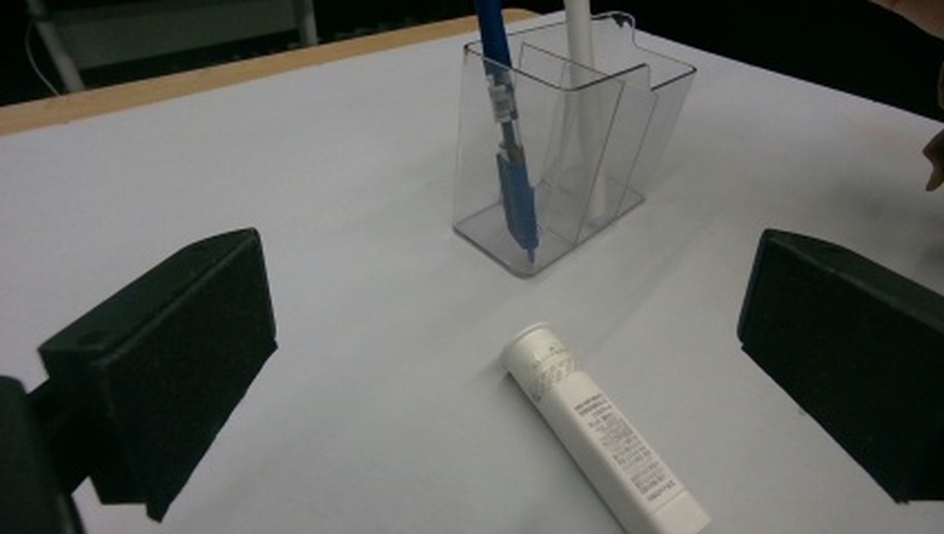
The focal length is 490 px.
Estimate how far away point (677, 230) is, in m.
0.301
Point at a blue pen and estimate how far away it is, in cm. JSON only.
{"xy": [513, 170], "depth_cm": 22.3}
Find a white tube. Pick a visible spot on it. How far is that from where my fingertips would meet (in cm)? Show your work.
Where the fingertips would meet: pixel (493, 246), depth ≈ 10.8 cm
White tube: pixel (653, 506), depth ≈ 15.3 cm
Ahead = object depth − fingertip depth = 15.3 − 10.8 = 4.5 cm
Right of the fingertips ≈ 5.3 cm
Down from the fingertips ≈ 8.1 cm
Total distance = √(ahead² + right² + down²) = √(4.5² + 5.3² + 8.1²) = 10.7 cm
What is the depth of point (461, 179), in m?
0.253
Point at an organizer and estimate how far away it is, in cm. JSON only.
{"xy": [595, 114], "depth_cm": 20.8}
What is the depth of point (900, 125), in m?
0.447
